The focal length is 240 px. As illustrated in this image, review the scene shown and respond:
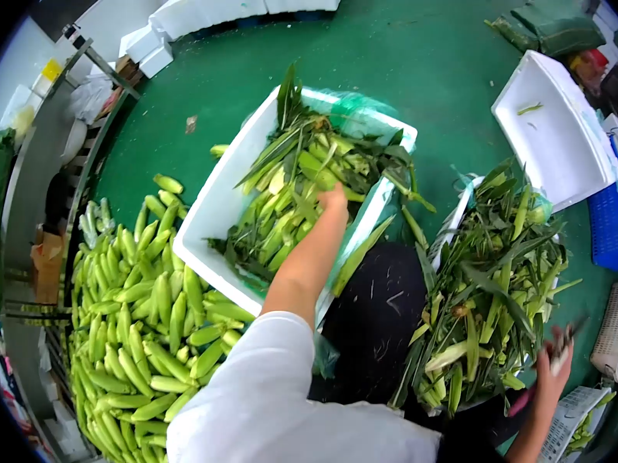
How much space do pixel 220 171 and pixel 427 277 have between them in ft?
1.924

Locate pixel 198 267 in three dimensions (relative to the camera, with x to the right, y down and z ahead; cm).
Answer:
(-28.3, 9.3, 55.6)

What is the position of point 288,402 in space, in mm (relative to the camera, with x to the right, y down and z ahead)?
(-18, 136, 153)

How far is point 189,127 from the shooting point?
107.6cm

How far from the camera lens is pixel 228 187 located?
674mm

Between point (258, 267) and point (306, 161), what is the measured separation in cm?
39.0

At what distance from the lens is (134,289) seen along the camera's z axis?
2.555ft

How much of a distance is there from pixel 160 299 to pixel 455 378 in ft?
3.336

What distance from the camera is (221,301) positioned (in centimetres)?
78.0

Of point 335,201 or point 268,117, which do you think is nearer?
point 335,201

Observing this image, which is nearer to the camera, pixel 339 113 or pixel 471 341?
pixel 471 341

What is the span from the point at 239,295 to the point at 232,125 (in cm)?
86.1

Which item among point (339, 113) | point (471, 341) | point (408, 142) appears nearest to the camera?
point (471, 341)

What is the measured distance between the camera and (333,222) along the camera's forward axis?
1.604 ft

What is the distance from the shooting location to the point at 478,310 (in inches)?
17.21

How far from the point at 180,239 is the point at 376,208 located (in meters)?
0.519

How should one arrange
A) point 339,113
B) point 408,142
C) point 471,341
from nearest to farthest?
point 471,341
point 408,142
point 339,113

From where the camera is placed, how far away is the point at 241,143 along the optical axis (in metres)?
0.632

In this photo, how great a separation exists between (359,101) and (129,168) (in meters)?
1.425

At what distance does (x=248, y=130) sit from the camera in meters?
0.625

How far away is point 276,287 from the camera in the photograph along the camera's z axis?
35.5cm

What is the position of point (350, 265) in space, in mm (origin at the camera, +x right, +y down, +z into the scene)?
(85, 71, 482)
